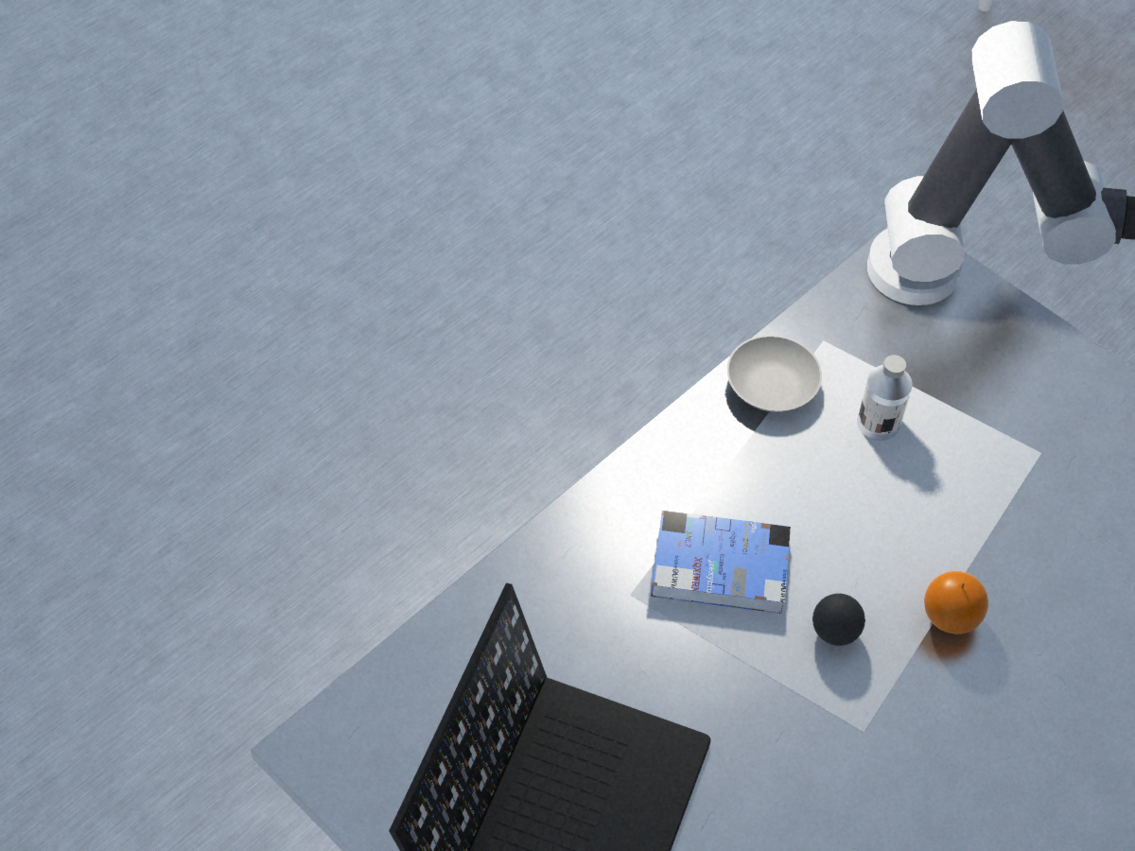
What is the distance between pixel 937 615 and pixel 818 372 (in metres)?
0.420

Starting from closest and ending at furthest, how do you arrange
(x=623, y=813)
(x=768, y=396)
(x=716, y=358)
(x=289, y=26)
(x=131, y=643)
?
(x=623, y=813) < (x=768, y=396) < (x=131, y=643) < (x=716, y=358) < (x=289, y=26)

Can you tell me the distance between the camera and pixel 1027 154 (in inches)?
97.70

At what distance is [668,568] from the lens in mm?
2358

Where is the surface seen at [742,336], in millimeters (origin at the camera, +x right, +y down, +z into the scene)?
(335, -172, 3461)

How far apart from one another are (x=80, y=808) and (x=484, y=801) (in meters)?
0.989

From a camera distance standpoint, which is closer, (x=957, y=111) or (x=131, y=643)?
(x=131, y=643)

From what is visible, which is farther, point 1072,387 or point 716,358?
point 716,358

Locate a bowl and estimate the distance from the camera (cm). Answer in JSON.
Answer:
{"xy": [774, 373], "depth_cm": 258.4}

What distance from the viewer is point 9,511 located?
318.8 cm

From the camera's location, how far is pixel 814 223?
11.930 feet

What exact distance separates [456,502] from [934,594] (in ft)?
3.721

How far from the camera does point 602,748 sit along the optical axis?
87.53 inches

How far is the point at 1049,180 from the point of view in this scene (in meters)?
2.529

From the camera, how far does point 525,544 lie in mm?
2409

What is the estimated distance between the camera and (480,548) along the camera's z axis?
10.386ft

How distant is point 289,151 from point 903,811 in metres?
2.086

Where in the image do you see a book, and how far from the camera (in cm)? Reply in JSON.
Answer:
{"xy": [721, 562], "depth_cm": 236.5}

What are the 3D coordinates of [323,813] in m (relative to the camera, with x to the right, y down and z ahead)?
(-0.296, 0.469, 2.178)
